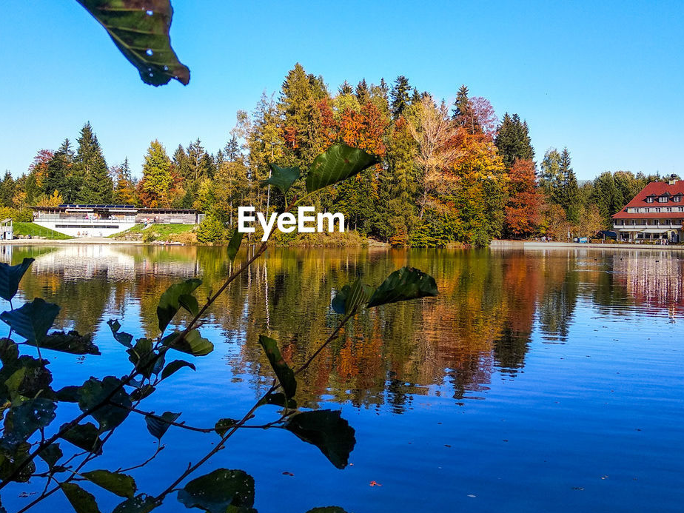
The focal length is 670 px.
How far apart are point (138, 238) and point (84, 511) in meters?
56.8

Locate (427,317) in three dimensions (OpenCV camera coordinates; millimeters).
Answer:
(1884, 1328, 14753)

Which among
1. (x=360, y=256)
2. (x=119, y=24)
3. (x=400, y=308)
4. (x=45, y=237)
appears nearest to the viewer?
(x=119, y=24)

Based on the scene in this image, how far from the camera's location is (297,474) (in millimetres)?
5810

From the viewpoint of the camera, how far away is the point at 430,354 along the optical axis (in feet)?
35.2

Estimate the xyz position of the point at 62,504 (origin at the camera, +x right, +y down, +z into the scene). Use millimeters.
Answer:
(-2129, 1885, 5246)

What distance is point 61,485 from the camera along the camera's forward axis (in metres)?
1.06

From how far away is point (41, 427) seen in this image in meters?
0.87

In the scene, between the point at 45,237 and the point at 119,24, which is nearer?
the point at 119,24

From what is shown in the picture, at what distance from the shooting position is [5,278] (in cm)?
99

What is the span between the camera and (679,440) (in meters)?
6.70

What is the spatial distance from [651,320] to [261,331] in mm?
8626

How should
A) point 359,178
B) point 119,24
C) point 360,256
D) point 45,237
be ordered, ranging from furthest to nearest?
point 45,237
point 359,178
point 360,256
point 119,24

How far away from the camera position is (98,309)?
15.0 m

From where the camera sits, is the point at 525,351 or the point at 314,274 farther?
the point at 314,274

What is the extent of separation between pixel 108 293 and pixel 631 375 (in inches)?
534

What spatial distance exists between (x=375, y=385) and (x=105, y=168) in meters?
72.0

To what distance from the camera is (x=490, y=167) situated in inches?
2088

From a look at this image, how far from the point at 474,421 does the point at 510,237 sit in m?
58.5

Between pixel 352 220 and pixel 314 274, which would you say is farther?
pixel 352 220

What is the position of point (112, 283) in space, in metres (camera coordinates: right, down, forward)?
(-7.10, 0.83, 20.86)

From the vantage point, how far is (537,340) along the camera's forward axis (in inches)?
473

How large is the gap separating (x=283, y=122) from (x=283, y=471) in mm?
45203
